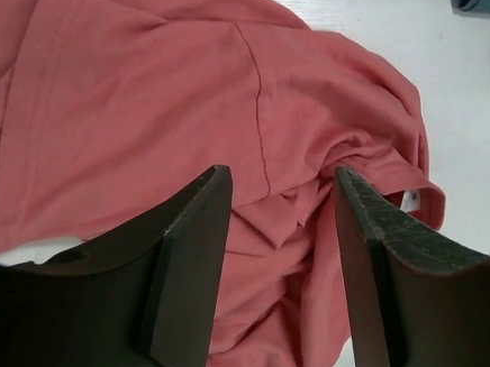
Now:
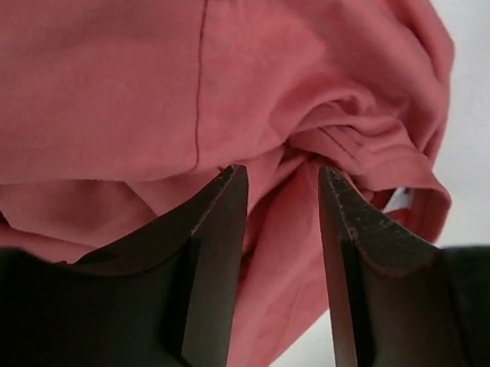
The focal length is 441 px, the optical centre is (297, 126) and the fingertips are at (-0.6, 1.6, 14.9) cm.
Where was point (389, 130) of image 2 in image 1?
[385, 153]
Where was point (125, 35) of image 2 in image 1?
[220, 126]
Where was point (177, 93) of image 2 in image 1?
[251, 153]
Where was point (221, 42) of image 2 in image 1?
[268, 119]
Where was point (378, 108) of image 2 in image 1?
[373, 140]
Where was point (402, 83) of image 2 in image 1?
[386, 122]
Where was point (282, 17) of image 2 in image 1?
[299, 98]
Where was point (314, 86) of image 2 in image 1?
[328, 135]
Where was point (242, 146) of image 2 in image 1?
[292, 178]
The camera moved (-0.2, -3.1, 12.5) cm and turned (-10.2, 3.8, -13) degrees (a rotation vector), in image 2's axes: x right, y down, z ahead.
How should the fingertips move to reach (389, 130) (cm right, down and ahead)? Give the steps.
Match in image 1: (385, 153)
Lens distortion: small
Without the rotation = (385, 153) rotated by (10.2, -3.8, 13) degrees = (356, 91)
Disparity in y = 91 - 130 = -39 px
Pixels from centre = 91 - 126 = -35 px
Depth = (focal length * move down - pixels from centre * move ahead) / disparity = (441 * (-3.1) - (-35) * 12.5) / (-39) = (-1367.1 - (-437.5)) / (-39) = -929.6 / (-39) = 23.8 cm
Right of the camera = (x - centre x) * depth / focal length = (389 - 297) * 23.8 / 441 = 5.0 cm
Down from the camera = (y - centre y) * depth / focal length = (130 - 126) * 23.8 / 441 = 0.2 cm
Offset = (right, down, depth) - fingertips = (5.0, 0.2, 23.8) - (-0.6, 1.6, 14.9) = (5.6, -1.4, 8.9) cm
Would the fingertips close on that exact spot? no
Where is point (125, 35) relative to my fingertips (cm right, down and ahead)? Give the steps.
Match in image 1: (220, 126)
Lens distortion: small
Without the rotation = (220, 126) rotated by (10.2, -3.8, 13) degrees = (199, 25)
Disparity in x = 199 - 125 = 74 px
Pixels from centre = 199 - 297 = -98 px
Depth = (focal length * move right - pixels from centre * move ahead) / disparity = (441 * (-0.2) - (-98) * 12.5) / 74 = (-88.2 - (-1225)) / 74 = 1136.8 / 74 = 15.4 cm
Right of the camera = (x - centre x) * depth / focal length = (125 - 297) * 15.4 / 441 = -6.0 cm
Down from the camera = (y - centre y) * depth / focal length = (35 - 126) * 15.4 / 441 = -3.2 cm
Offset = (right, down, depth) - fingertips = (-6.0, -3.2, 15.4) - (-0.6, 1.6, 14.9) = (-5.4, -4.8, 0.5) cm
Would the fingertips close on that exact spot? no
